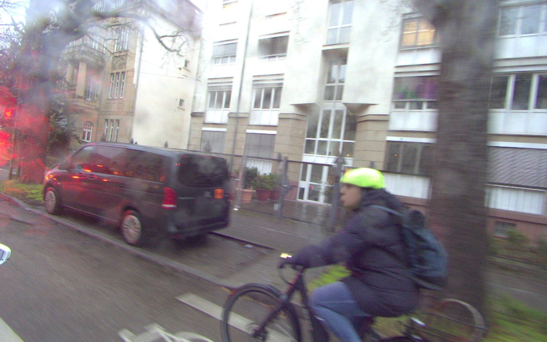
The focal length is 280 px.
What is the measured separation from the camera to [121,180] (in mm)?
5459

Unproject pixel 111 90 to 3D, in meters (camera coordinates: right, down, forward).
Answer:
(-14.76, -7.68, 25.36)

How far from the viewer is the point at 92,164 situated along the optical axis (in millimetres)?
6032

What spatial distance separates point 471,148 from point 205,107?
59.6ft

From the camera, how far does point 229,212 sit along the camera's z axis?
6106mm

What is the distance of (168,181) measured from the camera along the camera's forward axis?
16.0 ft

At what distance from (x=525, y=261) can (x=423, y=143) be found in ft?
21.0

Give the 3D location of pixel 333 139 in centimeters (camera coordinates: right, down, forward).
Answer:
(322, -208, 1535)

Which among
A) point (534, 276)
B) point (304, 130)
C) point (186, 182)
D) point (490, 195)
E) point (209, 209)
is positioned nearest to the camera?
point (490, 195)

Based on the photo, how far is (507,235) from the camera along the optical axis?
677 cm

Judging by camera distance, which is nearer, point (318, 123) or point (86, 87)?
point (318, 123)

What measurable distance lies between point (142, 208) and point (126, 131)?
21418mm

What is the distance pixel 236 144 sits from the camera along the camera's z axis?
17.8 metres

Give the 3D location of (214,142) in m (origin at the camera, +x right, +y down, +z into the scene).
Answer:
(-4.06, -2.36, 18.81)

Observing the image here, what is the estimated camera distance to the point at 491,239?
10.6ft

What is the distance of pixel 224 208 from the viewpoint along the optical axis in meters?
5.92

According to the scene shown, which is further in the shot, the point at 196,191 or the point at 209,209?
the point at 209,209

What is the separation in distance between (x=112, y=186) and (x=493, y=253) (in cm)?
638

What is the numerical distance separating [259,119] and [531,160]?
42.5ft

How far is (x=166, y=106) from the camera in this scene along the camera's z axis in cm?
2659

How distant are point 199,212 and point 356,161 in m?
10.7

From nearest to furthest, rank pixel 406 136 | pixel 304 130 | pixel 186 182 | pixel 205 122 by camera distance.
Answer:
pixel 186 182 → pixel 406 136 → pixel 304 130 → pixel 205 122

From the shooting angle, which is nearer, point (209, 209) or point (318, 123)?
point (209, 209)
